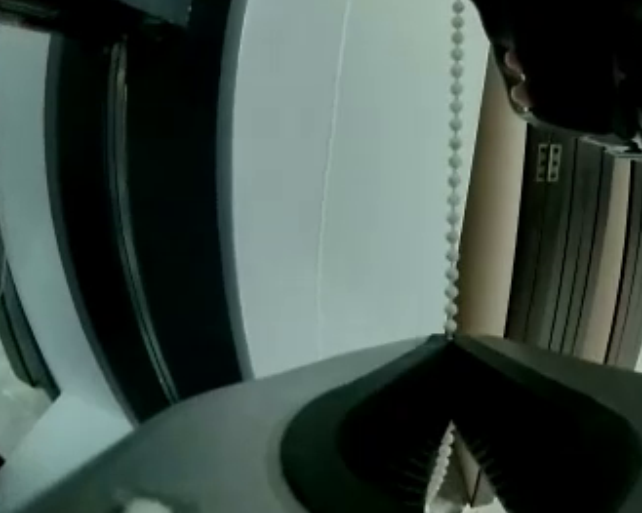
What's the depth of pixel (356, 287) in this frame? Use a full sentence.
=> Pixel (356, 287) appears at a camera distance of 335 mm.
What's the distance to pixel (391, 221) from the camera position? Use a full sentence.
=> The distance between the lens and pixel (391, 221) is 296 mm.
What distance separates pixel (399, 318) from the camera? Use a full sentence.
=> Looking through the camera, pixel (399, 318) is about 346 mm away.
